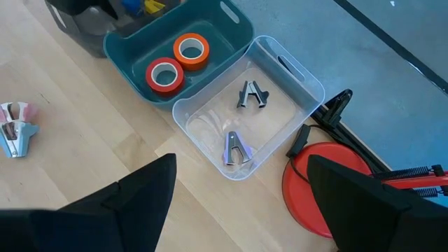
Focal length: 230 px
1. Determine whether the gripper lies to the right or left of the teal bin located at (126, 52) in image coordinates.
right
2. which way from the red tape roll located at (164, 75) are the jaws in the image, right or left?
right
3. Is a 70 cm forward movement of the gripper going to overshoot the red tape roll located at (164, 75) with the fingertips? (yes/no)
yes
